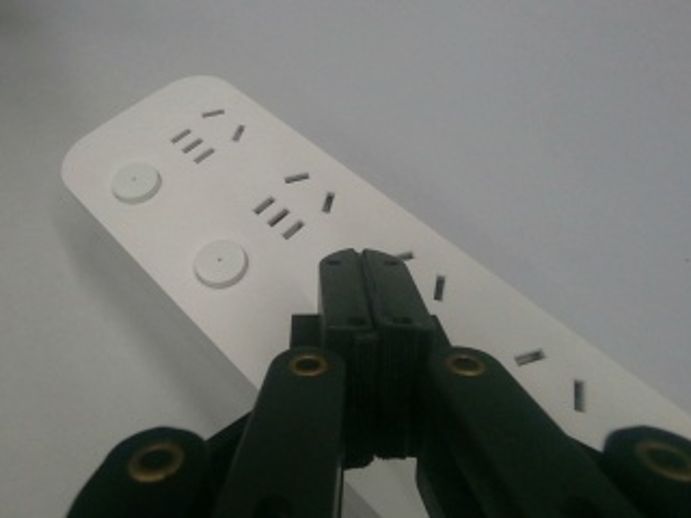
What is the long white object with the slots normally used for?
It is used to plug several electrical devices into one power source.
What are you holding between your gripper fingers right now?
Nothing
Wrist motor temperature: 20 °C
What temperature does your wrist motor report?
20 °C
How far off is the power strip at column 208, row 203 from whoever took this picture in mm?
Around 143 mm
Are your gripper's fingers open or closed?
Closed
